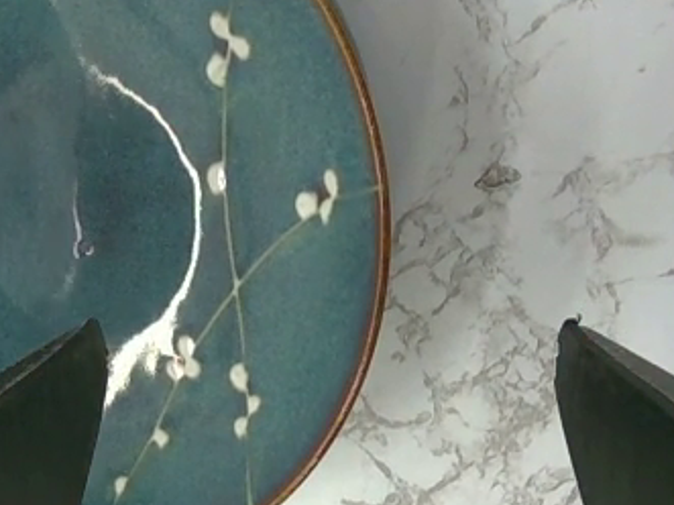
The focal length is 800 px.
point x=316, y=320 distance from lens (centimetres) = 21.1
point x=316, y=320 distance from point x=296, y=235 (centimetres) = 2.4
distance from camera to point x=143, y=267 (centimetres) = 24.4
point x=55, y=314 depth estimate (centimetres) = 25.8
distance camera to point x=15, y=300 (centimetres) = 26.2
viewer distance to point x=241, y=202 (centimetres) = 22.5
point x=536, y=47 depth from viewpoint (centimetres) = 22.3
